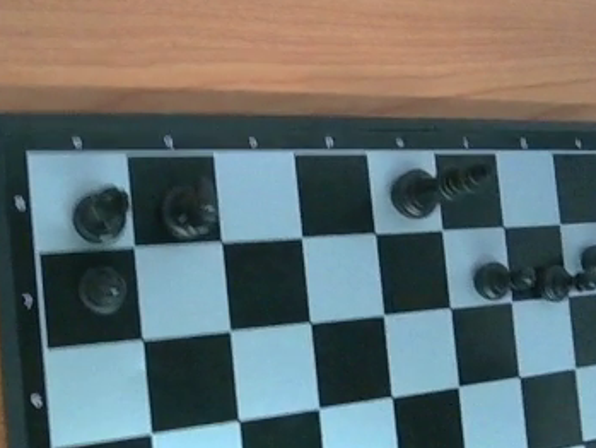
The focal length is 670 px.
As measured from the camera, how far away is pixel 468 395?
27.2 cm

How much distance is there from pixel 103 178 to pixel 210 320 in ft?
0.199

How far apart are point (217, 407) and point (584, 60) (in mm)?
254

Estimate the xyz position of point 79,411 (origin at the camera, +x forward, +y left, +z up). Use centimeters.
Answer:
(20.5, 7.1, -6.0)

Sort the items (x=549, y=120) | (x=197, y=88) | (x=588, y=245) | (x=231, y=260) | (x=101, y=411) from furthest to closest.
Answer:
1. (x=549, y=120)
2. (x=588, y=245)
3. (x=197, y=88)
4. (x=231, y=260)
5. (x=101, y=411)

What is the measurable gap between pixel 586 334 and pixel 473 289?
64mm

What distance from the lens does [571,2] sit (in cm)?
35.5

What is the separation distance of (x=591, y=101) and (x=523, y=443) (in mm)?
173

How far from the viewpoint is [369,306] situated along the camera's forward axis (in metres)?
0.259

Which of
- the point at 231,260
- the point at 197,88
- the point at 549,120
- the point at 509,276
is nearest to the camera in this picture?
the point at 231,260

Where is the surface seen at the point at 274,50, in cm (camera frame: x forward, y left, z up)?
(27.8, 1.0, 6.9)

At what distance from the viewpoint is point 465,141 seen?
0.291 metres

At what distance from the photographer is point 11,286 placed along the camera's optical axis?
202 mm

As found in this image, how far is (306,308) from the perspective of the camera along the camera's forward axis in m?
0.247

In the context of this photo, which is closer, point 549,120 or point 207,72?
point 207,72

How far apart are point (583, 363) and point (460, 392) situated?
67 mm

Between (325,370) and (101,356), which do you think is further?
(325,370)

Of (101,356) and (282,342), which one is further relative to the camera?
(282,342)

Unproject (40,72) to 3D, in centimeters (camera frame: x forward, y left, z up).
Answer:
(23.4, 9.2, 5.4)

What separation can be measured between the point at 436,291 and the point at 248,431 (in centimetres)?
9.6

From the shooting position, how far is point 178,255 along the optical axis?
22.9 cm

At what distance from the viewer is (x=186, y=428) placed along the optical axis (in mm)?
220

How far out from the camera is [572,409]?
29.5cm
